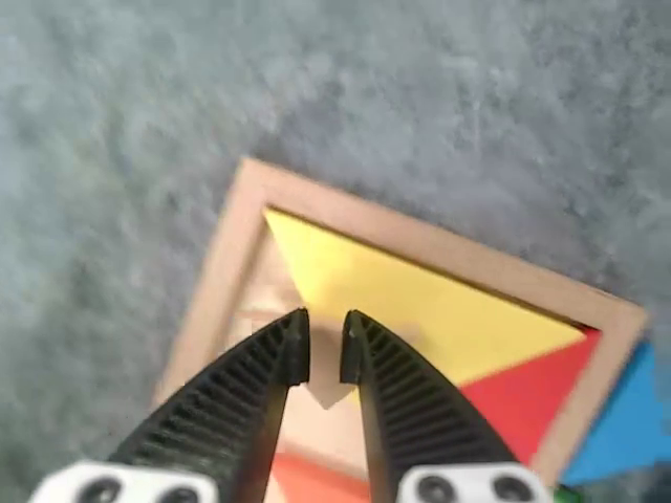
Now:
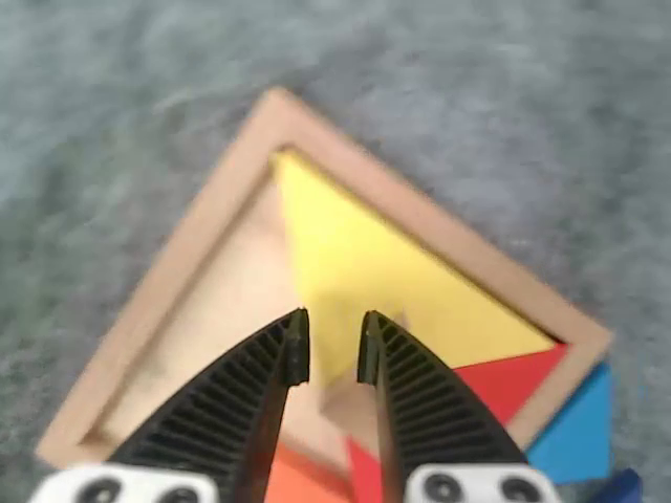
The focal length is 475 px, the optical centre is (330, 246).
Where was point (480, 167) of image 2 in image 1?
[466, 173]
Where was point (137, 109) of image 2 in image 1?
[134, 199]
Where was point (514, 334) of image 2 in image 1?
[540, 330]
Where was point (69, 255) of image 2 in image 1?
[109, 340]
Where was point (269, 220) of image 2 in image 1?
[274, 272]
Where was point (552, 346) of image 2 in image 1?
[581, 335]
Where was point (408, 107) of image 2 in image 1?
[379, 134]
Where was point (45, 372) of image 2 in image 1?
[114, 445]
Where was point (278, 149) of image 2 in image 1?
[263, 207]
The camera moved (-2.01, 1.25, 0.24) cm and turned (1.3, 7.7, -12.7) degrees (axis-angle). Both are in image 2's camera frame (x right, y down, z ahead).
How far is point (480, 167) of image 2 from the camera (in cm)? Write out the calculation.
Match in image 1: (466, 173)
Lens distortion: small
Without the rotation = (466, 173) rotated by (-1.3, -7.7, 12.7) degrees = (410, 210)
Disparity in x = 410 - 480 = -70 px
Pixels from centre = 410 - 330 = 80 px
Depth = (focal length * move right - pixels from centre * move ahead) / disparity = (475 * (-2.01) - 80 * 0.24) / (-70) = (-954.75 - 19.2) / (-70) = -973.95 / (-70) = 13.9 cm
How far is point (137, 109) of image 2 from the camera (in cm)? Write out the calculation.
Match in image 1: (134, 199)
Lens distortion: small
Without the rotation = (134, 199) rotated by (-1.3, -7.7, 12.7) degrees = (71, 155)
Disparity in x = 71 - 137 = -66 px
Pixels from centre = 71 - 330 = -259 px
Depth = (focal length * move right - pixels from centre * move ahead) / disparity = (475 * (-2.01) - (-259) * 0.24) / (-66) = (-954.75 - (-62.16)) / (-66) = -892.59 / (-66) = 13.5 cm
